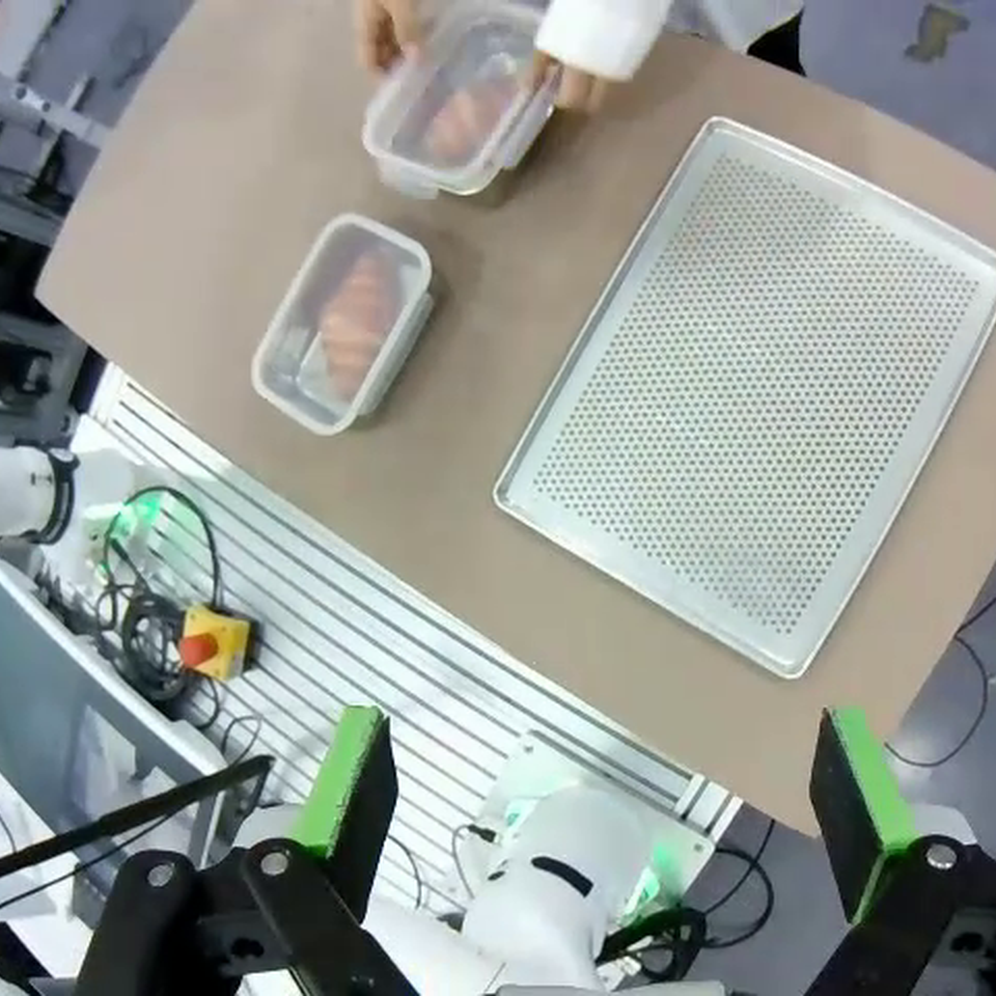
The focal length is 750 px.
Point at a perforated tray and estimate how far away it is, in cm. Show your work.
Pixel: (735, 426)
Opposite edges: (601, 302), (913, 478)
Size in pixels = sqrt((913 - 601)**2 + (478 - 302)**2) = 358 px
True size ~ 30.7 cm
Distance from the camera = focal length * true size / size in pixels = 750 * 30.7 / 358 = 64.3 cm
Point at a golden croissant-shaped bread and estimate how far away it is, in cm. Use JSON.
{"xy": [357, 320], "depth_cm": 67.9}
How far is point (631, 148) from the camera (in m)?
0.64
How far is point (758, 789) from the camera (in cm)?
60.8
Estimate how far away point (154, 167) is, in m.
0.78
